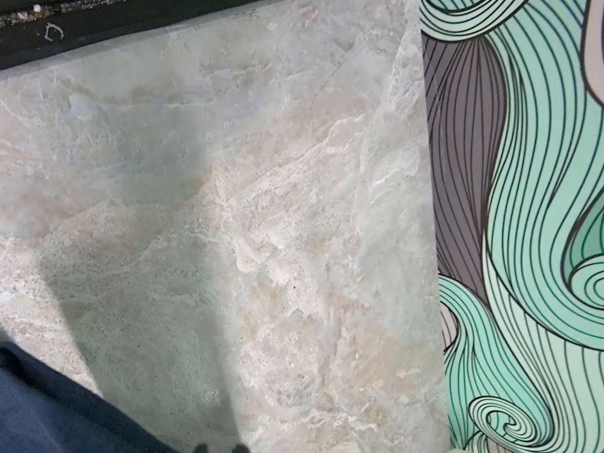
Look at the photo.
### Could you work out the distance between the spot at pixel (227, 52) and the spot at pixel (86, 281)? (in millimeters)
~204 mm

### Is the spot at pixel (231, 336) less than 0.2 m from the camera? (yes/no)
no

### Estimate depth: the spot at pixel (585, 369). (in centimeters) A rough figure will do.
~58 cm

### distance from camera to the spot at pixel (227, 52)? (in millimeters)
~292 mm

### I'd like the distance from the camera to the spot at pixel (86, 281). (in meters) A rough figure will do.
~0.22 m

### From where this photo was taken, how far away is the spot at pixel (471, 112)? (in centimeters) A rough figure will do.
~54 cm

